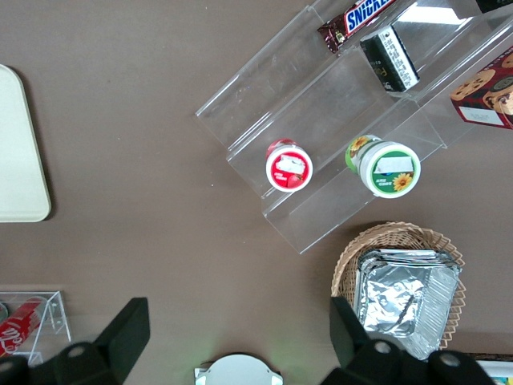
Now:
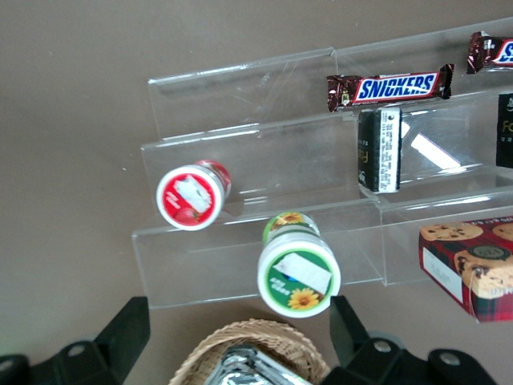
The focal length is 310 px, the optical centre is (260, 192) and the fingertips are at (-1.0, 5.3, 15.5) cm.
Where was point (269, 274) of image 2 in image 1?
[374, 179]
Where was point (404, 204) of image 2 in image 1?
[430, 86]
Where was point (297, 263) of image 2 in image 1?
[387, 162]
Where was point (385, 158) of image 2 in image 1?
[398, 64]
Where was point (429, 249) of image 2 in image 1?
[463, 106]
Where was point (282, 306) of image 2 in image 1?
[392, 193]
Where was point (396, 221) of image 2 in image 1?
[427, 100]
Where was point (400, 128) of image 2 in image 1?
[397, 37]
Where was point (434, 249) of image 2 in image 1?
[467, 103]
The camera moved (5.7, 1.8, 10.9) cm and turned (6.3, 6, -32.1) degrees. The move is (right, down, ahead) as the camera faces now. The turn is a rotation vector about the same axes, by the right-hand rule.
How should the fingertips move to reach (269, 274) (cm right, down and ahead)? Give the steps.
Match in image 1: (374, 179)
Lens distortion: small
Corrected for the turn = (374, 179) rotated by (-6.3, -6, 32.1) degrees = (322, 264)
Parallax in x = 322 − 269 = 53 px
Pixels from centre = 322 − 260 = 62 px
Depth = (focal length × move right − pixels from centre × move ahead) / parallax = (310 × 5.7 − 62 × 10.9) / 53 = (1767 − 675.8) / 53 = 1091.2 / 53 = 20.6 cm
Right of the camera = (x − centre x) × depth / focal length = (269 − 260) × 20.6 / 310 = 0.6 cm
Down from the camera = (y − centre y) × depth / focal length = (274 − 192) × 20.6 / 310 = 5.4 cm
From the fingertips = (right, down, depth) − fingertips = (0.6, 5.4, 20.6) − (-1.0, 5.3, 15.5) = (1.6, 0.1, 5.1) cm
Would closing now pinch that exact spot? no
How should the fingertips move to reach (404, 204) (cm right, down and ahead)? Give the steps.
Match in image 1: (430, 86)
Lens distortion: small, but the shift is too small to rely on once the turn is undone
Depth by eye ≈ 27.8 cm
Right of the camera = (x − centre x) × depth / focal length = (404 − 260) × 27.8 / 310 = 12.9 cm
Down from the camera = (y − centre y) × depth / focal length = (204 − 192) × 27.8 / 310 = 1.1 cm
From the fingertips = (right, down, depth) − fingertips = (12.9, 1.1, 27.8) − (-1.0, 5.3, 15.5) = (13.9, -4.2, 12.3) cm
Would closing now pinch that exact spot? no
